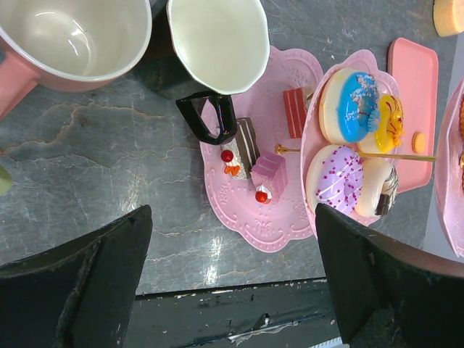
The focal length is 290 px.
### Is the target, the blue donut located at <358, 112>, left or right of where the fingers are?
right

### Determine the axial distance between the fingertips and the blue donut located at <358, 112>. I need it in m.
0.116

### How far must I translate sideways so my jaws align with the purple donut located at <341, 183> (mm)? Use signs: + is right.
+90

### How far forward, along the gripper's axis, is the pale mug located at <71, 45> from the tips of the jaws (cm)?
14.7

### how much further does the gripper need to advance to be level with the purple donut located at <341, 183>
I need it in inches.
2.6

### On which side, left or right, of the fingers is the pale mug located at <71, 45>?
left

